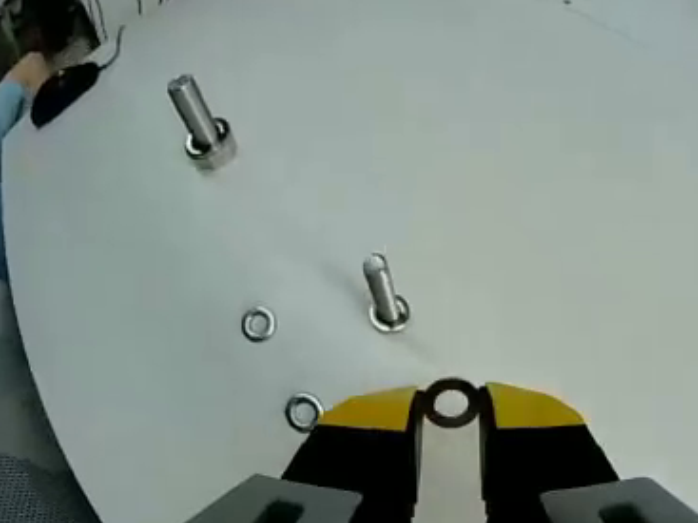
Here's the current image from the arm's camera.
Euclidean the washer at pixel (451, 404)–the larger stud at pixel (196, 118) ... 22.2 centimetres
the spot at (232, 219) distance from lens ... 24.6 centimetres
the larger stud at pixel (196, 118) to the washer at pixel (451, 404) depth separation ... 6.3 centimetres
